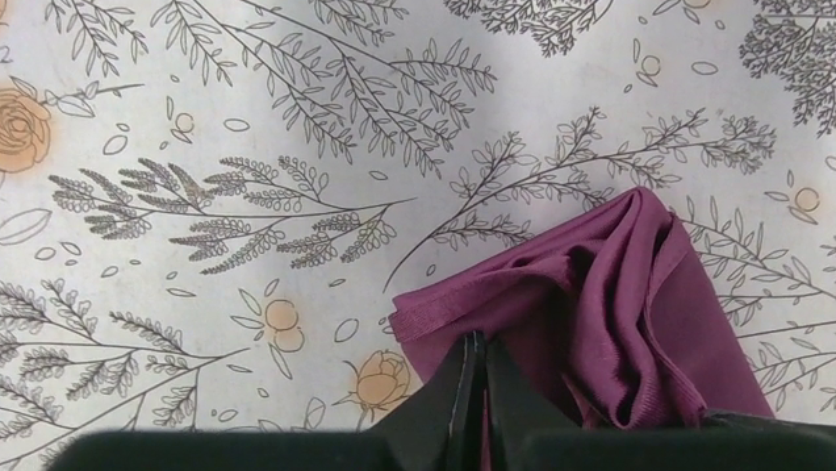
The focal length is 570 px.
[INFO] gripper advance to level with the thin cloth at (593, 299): 5 millimetres
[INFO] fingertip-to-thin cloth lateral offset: 28 millimetres right
